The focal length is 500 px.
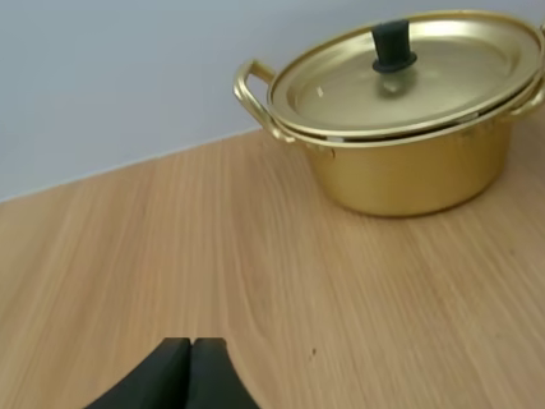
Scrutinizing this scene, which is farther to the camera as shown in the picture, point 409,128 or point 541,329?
point 409,128

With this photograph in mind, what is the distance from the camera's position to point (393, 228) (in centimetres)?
31.5

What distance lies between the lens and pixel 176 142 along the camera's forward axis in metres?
0.483

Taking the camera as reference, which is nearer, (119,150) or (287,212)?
(287,212)

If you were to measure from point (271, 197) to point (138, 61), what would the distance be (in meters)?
0.176

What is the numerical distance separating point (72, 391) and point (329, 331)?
15.1cm

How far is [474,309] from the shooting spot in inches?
9.87

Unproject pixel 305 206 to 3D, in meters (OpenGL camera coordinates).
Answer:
(0.023, -0.002, -0.359)

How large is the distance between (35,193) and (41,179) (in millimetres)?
18

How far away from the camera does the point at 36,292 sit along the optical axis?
36.0 cm

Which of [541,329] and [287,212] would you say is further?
[287,212]

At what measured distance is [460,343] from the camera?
23.7 cm

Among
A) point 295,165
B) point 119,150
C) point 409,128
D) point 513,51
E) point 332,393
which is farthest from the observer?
point 119,150

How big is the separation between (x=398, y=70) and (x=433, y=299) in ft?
0.468

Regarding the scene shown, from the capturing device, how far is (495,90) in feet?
0.884

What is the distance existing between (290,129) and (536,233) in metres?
0.152

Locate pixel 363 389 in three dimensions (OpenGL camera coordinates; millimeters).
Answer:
(42, -87, -230)

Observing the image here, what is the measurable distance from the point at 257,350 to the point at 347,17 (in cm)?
29.6

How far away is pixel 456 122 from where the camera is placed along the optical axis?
26.1 cm

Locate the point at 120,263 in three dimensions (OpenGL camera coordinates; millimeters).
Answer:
(-113, -44, -362)

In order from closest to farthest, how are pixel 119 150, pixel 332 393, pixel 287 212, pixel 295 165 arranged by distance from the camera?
pixel 332 393
pixel 287 212
pixel 295 165
pixel 119 150

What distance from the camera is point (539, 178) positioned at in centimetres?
31.8

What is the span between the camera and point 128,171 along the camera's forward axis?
0.482 metres
